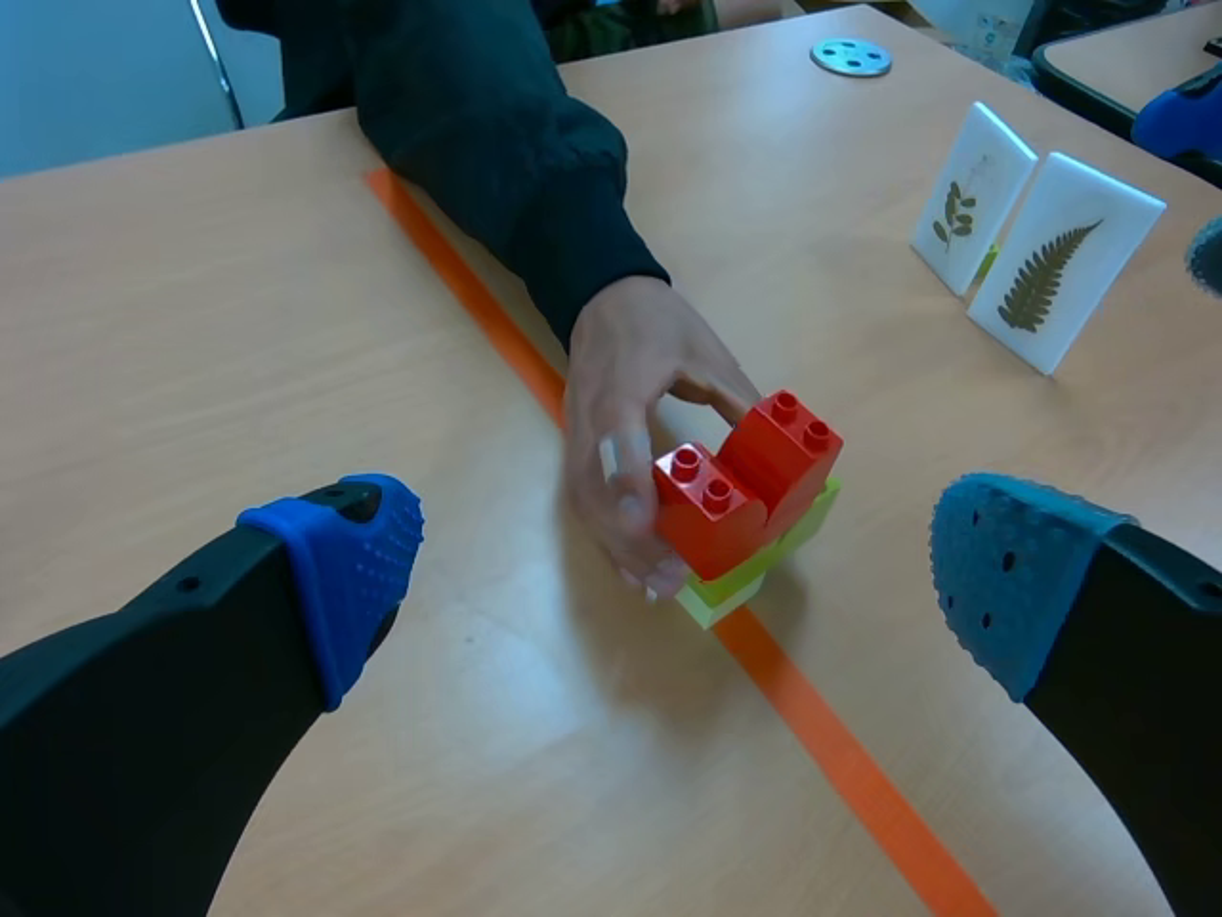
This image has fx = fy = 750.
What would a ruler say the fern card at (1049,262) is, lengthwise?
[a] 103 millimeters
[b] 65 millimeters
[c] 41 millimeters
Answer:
[a] 103 millimeters
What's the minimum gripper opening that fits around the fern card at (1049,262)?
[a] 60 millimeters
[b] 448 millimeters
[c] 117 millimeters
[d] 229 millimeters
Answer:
[a] 60 millimeters
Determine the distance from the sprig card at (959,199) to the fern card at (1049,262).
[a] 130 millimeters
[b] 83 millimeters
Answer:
[b] 83 millimeters
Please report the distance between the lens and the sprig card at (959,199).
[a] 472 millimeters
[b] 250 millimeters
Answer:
[a] 472 millimeters
